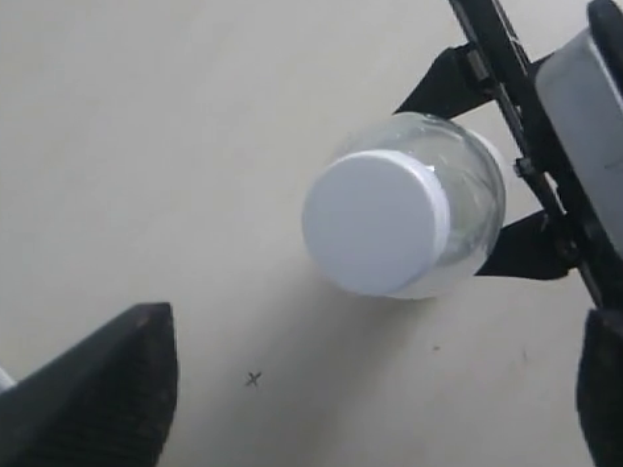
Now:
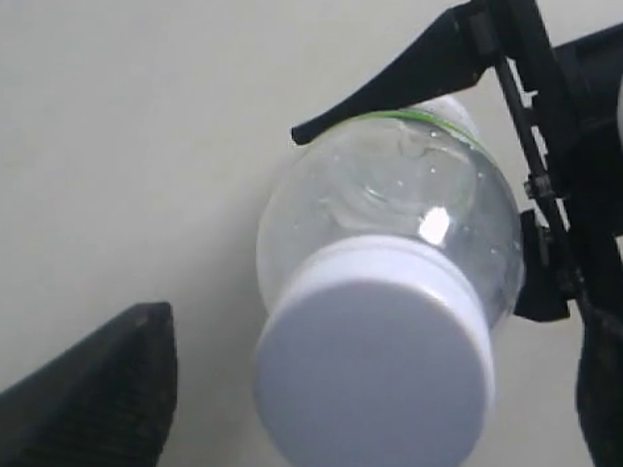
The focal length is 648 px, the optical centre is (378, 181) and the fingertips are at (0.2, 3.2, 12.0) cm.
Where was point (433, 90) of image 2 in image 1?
[443, 106]
